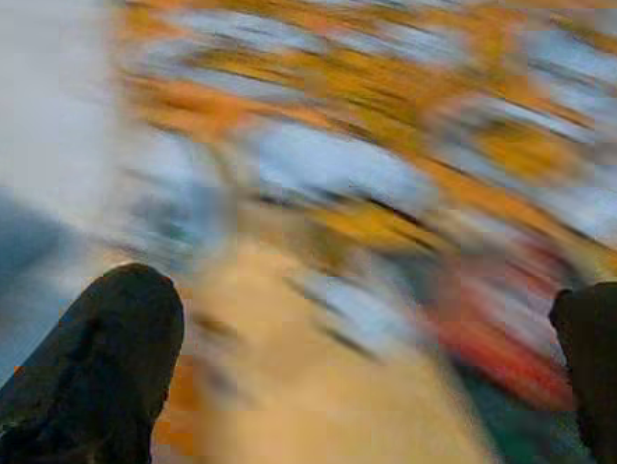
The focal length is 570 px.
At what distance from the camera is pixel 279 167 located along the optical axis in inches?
16.48

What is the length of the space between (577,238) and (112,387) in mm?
418

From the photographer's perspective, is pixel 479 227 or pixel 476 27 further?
pixel 476 27

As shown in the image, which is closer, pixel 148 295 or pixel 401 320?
pixel 148 295

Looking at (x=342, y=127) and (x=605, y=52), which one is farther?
(x=605, y=52)

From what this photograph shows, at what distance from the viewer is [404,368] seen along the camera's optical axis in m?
0.29

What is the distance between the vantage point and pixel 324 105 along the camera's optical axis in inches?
19.63

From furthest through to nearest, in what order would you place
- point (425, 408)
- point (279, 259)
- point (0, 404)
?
point (279, 259) → point (425, 408) → point (0, 404)

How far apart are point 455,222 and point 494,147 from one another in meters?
0.16

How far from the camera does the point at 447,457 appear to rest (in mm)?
255

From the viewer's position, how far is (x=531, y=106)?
0.63m

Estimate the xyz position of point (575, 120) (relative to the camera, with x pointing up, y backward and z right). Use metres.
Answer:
(0.119, -0.610, 0.288)

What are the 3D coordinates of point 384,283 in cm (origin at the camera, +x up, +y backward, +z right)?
(-3.1, -34.1, 4.6)

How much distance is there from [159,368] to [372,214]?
307 mm

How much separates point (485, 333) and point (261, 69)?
361 mm

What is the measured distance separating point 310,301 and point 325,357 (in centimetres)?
3.9

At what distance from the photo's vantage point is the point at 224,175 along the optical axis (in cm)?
40.8

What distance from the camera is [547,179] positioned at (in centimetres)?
49.1

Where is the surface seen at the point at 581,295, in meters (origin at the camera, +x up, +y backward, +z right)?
(-0.011, -0.098, 0.048)

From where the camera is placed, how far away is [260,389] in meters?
0.28

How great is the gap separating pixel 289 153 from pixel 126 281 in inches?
13.66

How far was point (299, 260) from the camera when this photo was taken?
0.35 meters

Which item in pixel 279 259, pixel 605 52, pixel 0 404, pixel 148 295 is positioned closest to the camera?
pixel 0 404
